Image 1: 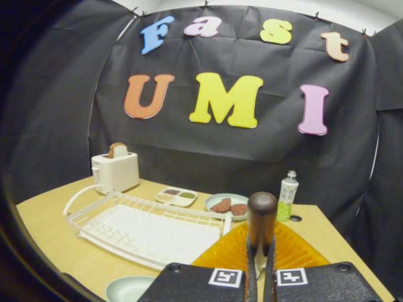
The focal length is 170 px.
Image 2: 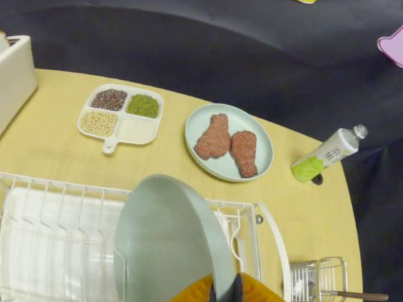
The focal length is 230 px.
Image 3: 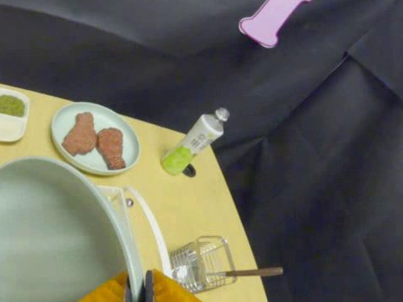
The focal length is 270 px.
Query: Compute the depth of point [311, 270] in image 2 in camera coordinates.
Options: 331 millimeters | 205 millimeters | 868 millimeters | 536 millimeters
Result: 331 millimeters
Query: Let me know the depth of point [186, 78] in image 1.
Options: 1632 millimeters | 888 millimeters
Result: 888 millimeters
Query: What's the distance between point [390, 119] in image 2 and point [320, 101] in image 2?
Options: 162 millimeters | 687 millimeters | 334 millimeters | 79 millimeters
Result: 334 millimeters
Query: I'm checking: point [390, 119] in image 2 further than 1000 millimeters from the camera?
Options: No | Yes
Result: No
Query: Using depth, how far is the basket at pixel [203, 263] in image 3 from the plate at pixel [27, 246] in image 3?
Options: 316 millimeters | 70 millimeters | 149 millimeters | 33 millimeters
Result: 316 millimeters
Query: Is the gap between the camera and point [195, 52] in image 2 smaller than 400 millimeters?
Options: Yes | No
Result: No
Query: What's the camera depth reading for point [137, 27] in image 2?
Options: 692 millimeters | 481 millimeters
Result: 481 millimeters
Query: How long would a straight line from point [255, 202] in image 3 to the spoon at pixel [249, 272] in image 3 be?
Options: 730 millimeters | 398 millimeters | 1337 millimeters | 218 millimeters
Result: 730 millimeters
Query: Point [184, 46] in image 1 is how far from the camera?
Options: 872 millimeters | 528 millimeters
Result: 872 millimeters
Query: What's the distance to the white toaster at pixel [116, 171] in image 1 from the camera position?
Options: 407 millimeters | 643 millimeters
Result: 643 millimeters
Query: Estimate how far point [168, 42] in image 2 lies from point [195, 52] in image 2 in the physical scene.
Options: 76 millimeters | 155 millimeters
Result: 76 millimeters
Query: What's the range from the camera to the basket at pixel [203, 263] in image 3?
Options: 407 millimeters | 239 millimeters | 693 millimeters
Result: 407 millimeters
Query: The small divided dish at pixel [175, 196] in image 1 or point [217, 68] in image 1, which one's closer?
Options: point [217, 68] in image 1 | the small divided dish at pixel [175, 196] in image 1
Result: the small divided dish at pixel [175, 196] in image 1
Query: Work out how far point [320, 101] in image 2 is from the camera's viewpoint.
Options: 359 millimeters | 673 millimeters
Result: 673 millimeters
